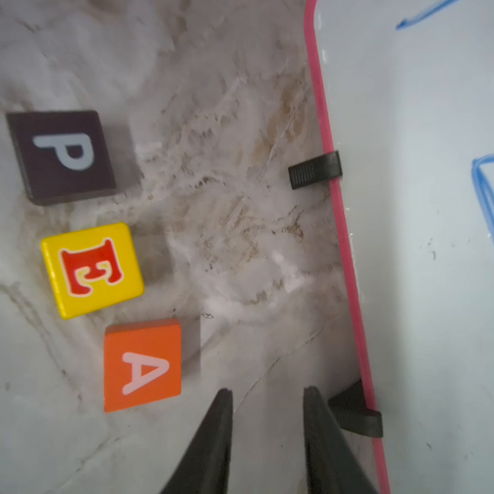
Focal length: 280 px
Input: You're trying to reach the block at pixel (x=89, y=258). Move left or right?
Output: left
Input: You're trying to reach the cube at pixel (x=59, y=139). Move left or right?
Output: left
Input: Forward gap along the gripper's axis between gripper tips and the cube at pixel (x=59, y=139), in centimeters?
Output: 4.9
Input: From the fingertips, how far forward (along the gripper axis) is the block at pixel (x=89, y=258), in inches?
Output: 1.2
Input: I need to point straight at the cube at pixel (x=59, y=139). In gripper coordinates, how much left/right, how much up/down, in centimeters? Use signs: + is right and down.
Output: [-8.2, -7.4]
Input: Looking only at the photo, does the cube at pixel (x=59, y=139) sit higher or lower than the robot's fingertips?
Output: higher
